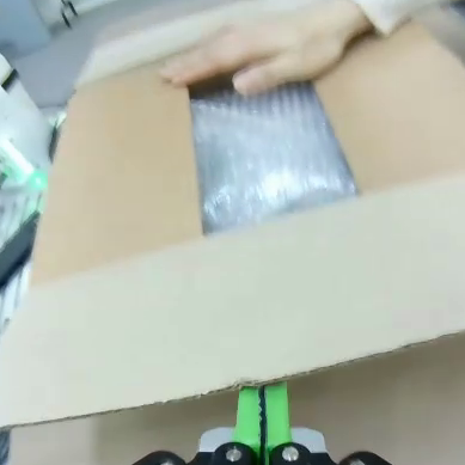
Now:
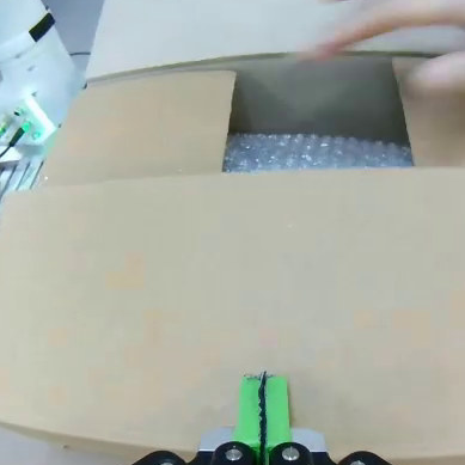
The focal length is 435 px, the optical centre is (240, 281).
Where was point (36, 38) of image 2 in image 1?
[7, 91]
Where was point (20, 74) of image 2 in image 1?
out of view
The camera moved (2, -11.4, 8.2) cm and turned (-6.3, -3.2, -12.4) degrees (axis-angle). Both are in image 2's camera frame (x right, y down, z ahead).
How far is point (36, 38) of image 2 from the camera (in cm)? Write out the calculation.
In image 1: (7, 91)
Lens distortion: too large to triangulate
Depth ≈ 52.3 cm
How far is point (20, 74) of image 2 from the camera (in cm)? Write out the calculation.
In image 1: out of view, so can't triangulate
Depth ≈ 55.3 cm
